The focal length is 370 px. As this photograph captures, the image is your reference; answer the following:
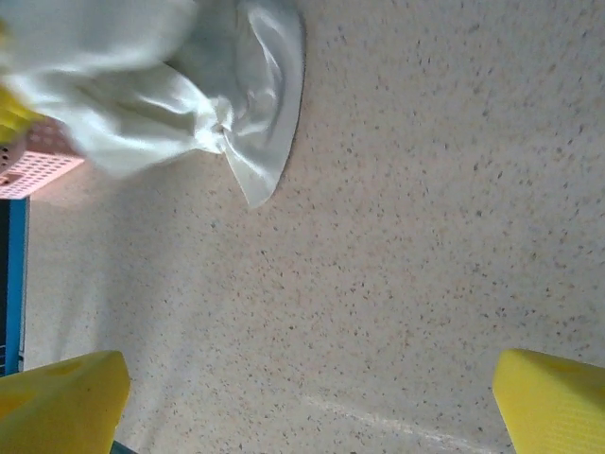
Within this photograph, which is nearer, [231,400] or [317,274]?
[317,274]

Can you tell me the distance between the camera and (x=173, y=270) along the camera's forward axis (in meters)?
0.421

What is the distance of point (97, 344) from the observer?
1.653 feet

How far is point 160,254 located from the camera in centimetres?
43.5

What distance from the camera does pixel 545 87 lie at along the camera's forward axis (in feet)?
0.755

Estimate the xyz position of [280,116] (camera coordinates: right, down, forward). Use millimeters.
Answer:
(-22, -106, 343)

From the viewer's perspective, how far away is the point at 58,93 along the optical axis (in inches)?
10.98

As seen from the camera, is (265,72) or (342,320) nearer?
(342,320)

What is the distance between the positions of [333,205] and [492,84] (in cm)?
14.3

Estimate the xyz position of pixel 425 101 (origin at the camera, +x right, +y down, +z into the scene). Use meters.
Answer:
(0.090, -0.095, 0.271)

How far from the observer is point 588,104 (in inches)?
8.59

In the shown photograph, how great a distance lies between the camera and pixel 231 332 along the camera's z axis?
370mm

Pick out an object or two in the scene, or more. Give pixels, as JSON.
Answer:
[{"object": "t-shirt", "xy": [189, 85]}]

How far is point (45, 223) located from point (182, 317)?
36.0 cm

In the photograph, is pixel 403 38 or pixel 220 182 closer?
pixel 403 38

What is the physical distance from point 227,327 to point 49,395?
1.025 feet

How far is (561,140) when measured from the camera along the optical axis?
22.5cm

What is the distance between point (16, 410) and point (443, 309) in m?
0.246
